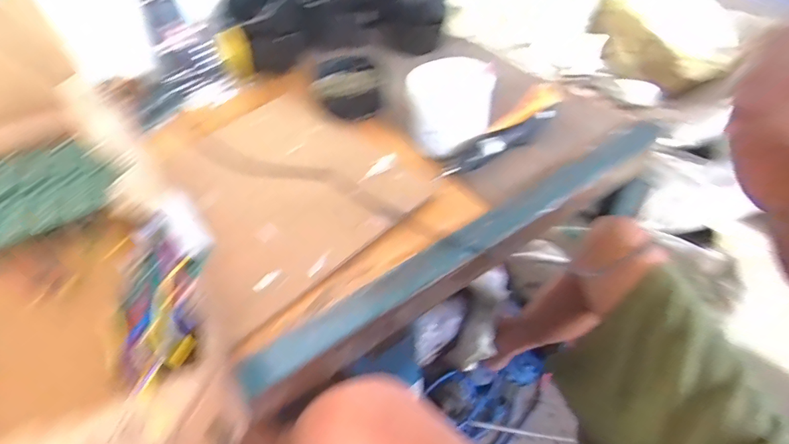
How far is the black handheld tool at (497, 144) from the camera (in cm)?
65.1
